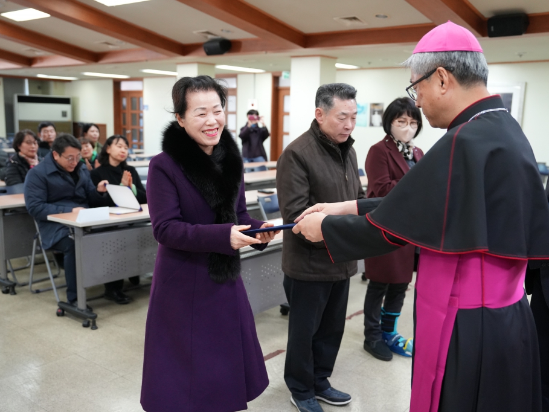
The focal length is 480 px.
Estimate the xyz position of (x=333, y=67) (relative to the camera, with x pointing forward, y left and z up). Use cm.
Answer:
(931, -113, 267)

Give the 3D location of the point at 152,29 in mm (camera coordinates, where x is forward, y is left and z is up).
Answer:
(8863, 2231, 3231)

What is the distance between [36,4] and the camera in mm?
6790

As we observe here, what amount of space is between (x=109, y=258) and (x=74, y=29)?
6.99m

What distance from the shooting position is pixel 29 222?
15.3ft

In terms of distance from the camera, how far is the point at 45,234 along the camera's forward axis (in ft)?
13.8

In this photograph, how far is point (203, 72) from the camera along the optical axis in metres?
10.6

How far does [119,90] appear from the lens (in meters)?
17.8

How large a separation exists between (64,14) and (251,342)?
696cm

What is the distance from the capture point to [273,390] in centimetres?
286

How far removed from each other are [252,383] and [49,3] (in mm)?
6940

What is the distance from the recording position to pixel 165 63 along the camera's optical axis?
37.5 ft

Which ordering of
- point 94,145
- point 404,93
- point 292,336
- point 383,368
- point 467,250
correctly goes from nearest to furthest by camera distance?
point 467,250, point 292,336, point 383,368, point 94,145, point 404,93

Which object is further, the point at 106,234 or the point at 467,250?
the point at 106,234

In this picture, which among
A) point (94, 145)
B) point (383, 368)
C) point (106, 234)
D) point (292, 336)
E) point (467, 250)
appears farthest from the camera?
point (94, 145)

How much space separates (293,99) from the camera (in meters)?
9.18

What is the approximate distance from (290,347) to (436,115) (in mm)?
1548

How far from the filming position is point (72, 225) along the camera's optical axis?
3.75 m

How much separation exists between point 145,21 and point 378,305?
690 centimetres

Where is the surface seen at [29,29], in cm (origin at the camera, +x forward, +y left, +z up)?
(960, 483, 349)

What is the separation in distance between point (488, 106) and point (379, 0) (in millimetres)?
5486

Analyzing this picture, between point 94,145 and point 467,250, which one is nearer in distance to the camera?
point 467,250

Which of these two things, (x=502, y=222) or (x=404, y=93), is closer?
(x=502, y=222)
